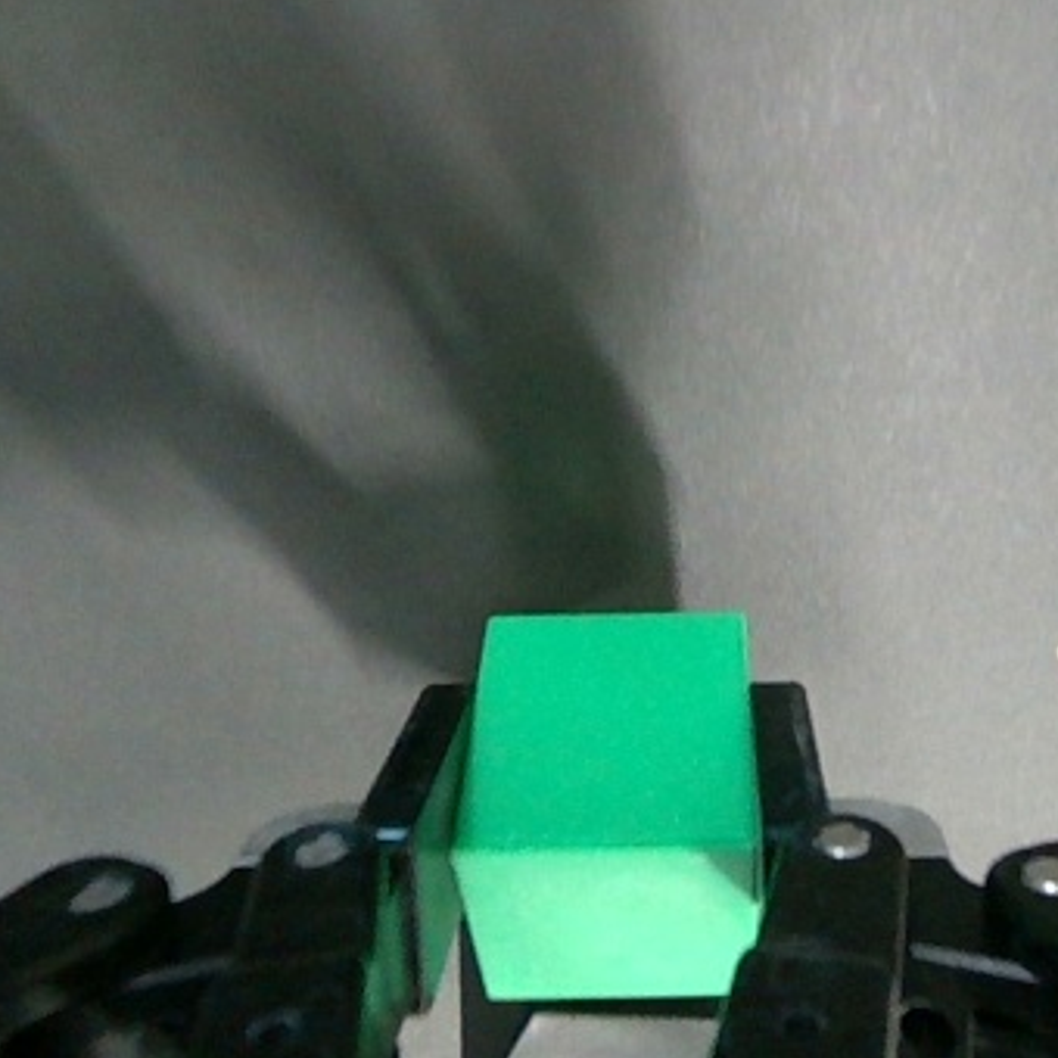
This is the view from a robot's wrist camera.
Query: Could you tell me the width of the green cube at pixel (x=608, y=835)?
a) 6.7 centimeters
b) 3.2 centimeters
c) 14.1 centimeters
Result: b) 3.2 centimeters
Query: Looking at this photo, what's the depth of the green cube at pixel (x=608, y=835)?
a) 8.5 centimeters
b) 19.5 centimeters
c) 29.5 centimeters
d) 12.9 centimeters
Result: d) 12.9 centimeters
